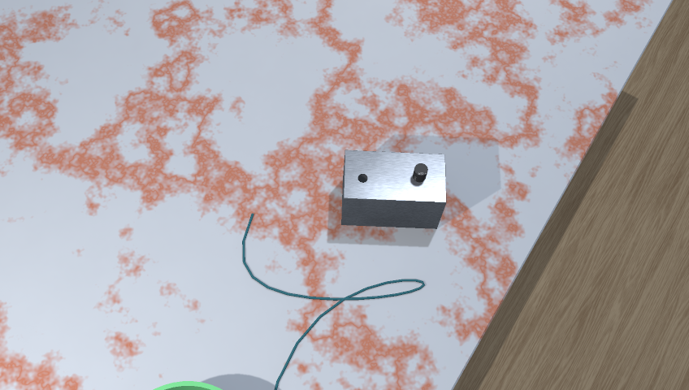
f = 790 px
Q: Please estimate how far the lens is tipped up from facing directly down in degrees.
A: 25
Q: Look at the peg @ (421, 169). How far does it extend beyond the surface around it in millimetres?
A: 18
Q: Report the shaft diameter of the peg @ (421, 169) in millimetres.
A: 16
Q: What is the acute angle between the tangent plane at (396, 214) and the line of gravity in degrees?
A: 0
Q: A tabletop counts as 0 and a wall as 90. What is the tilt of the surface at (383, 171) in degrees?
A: 0
